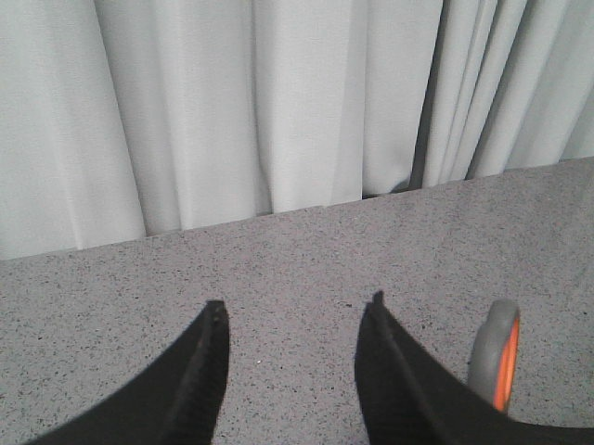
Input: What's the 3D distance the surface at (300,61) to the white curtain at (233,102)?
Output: Approximately 8.1 centimeters
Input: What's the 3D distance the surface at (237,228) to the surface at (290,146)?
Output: Approximately 11.6 centimeters
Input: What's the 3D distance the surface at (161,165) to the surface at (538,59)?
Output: Approximately 51.8 centimeters
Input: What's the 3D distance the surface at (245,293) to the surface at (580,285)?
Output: Approximately 37.4 centimeters
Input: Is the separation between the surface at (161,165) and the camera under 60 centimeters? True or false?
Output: True
